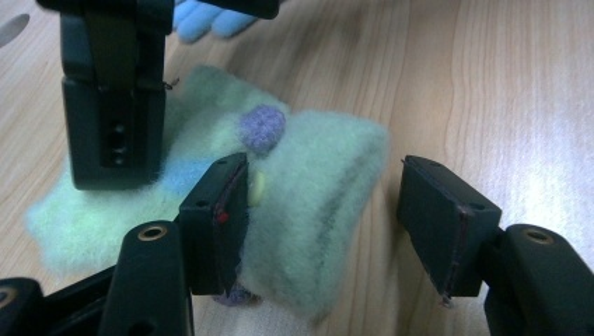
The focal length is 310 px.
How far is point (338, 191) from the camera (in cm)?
9.8
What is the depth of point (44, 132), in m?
0.201
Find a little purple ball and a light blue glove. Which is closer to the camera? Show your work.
Little purple ball: pixel (262, 121), depth ≈ 10.2 cm
Light blue glove: pixel (199, 17), depth ≈ 19.2 cm
Compare the depths: 10.2 < 19.2
Answer: little purple ball
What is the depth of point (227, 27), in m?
0.182
